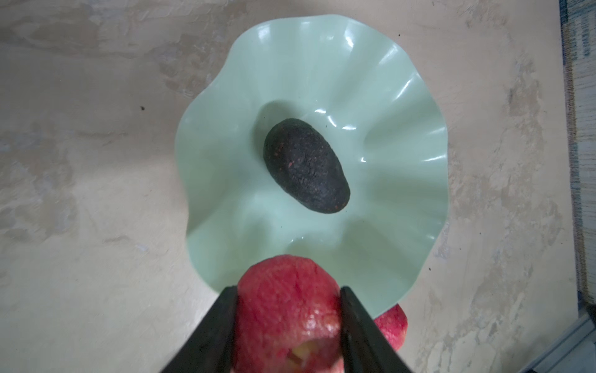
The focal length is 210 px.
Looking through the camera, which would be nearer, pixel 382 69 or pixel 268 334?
pixel 268 334

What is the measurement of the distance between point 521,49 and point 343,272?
16.28 inches

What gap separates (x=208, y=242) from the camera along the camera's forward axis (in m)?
0.141

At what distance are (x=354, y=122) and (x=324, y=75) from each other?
0.191 feet

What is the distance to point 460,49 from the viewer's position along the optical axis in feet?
0.898

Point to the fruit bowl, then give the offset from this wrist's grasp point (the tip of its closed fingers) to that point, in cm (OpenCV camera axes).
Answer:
[226,162], offset (-4.6, -6.4, 6.6)

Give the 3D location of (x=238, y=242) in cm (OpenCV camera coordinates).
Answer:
(-3.8, 4.6, 16.5)

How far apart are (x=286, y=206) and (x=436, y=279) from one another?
0.237 metres

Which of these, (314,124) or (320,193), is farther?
(314,124)

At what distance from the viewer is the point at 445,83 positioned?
0.882ft

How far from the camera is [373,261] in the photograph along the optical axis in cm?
19.8

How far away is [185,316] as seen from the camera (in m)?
0.189

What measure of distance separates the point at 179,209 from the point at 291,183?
0.102 metres

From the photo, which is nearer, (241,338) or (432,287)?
(241,338)

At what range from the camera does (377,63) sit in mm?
173

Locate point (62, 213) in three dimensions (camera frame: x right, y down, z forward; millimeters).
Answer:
(-172, 24, 160)

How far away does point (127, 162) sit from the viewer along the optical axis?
0.171m

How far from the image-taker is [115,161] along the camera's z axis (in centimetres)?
16.8
